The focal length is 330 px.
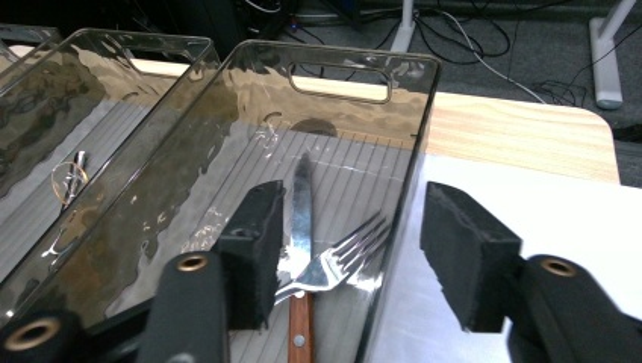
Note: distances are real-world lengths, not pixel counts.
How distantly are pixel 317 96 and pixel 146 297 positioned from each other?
197 millimetres

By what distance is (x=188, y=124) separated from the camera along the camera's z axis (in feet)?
0.723

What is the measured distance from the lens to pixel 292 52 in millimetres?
249

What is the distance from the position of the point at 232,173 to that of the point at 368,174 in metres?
0.114

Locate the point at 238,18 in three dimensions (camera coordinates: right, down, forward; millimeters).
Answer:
(-333, -660, 1327)

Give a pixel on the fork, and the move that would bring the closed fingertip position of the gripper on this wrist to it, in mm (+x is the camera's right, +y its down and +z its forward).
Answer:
(333, 262), offset (0, 47, 106)

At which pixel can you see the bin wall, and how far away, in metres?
[341, 52], 0.231 metres

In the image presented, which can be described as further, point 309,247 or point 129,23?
point 129,23

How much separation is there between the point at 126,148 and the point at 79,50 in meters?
0.181

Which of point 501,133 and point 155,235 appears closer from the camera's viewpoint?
point 155,235

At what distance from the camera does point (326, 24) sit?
1605 millimetres

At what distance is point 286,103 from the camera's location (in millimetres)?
292

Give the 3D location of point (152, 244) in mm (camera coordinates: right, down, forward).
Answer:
(-111, 41, 216)

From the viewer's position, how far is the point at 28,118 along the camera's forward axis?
287 millimetres

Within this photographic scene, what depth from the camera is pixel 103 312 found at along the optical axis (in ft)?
0.627

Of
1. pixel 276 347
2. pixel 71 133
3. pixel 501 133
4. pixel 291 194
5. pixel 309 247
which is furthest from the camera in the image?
pixel 71 133

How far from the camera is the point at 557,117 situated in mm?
284

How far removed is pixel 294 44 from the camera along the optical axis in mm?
245

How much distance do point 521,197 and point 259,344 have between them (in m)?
0.199
